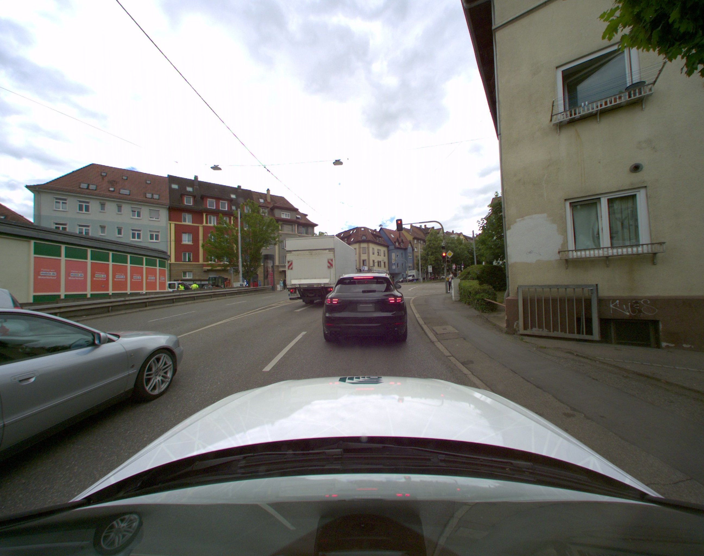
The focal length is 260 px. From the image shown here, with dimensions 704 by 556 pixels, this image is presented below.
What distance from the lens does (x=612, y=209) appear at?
543cm

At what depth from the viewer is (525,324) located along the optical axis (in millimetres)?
6045

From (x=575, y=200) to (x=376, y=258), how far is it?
67088 mm

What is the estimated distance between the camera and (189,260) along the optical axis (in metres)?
50.3

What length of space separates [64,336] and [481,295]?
9178 millimetres

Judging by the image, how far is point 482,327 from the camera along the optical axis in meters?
6.84

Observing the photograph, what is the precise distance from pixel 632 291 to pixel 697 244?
118cm

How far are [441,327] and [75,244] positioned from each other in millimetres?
16915

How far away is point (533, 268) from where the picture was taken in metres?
6.05

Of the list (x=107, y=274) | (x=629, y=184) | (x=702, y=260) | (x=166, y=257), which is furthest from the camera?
(x=166, y=257)

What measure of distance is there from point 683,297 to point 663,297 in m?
0.24

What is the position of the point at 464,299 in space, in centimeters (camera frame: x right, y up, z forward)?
(474, -99, 1166)

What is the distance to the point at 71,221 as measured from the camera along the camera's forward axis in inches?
1426

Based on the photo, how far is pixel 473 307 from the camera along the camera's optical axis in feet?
32.8

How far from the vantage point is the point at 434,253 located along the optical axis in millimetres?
63812

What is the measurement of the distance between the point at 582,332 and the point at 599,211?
2534mm

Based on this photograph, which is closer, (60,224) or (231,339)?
(231,339)

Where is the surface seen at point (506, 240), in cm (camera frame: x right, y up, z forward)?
(355, 84, 624)

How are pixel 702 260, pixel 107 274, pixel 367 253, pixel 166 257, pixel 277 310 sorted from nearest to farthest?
pixel 702 260 → pixel 277 310 → pixel 107 274 → pixel 166 257 → pixel 367 253

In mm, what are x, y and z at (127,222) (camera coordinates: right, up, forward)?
(-34606, 8044, 39791)

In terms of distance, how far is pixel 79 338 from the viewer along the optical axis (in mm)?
2496

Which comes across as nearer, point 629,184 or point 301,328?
point 629,184
